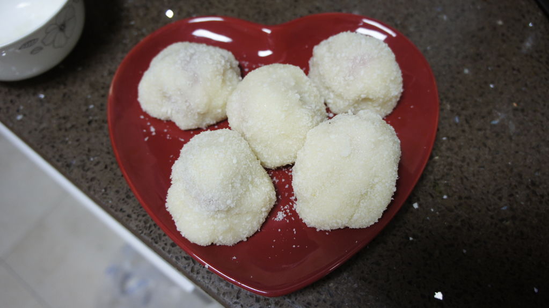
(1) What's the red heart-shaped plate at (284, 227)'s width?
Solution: 7.6 inches
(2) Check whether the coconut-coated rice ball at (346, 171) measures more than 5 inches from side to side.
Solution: no
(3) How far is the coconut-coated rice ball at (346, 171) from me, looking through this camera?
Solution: 11.9 inches
